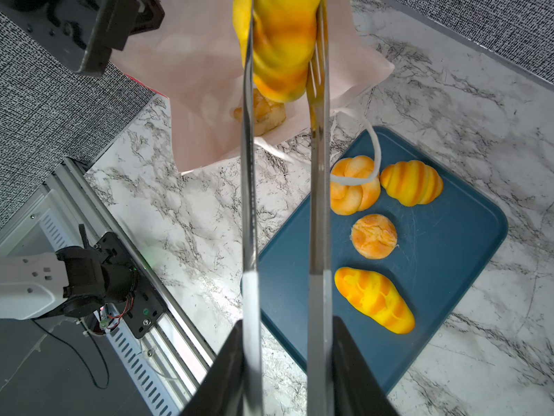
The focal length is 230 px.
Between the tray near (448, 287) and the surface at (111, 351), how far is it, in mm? Estimated: 587 mm.
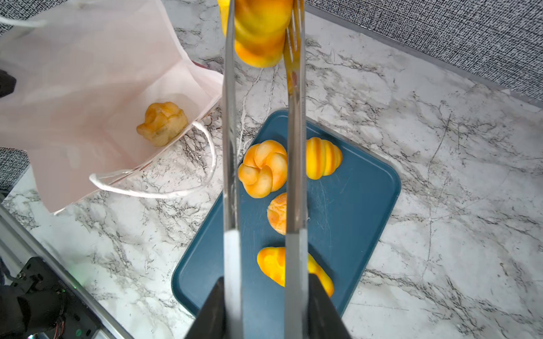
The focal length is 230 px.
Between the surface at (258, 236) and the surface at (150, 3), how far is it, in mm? Estimated: 350 mm.
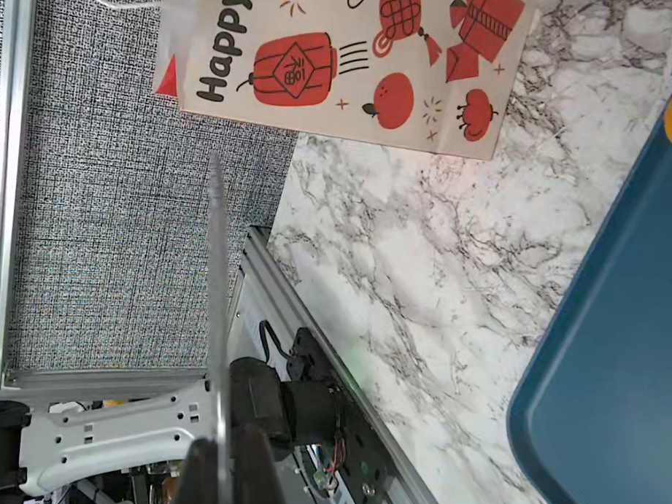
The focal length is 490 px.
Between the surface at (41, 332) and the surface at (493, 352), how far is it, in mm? Estimated: 653 mm.
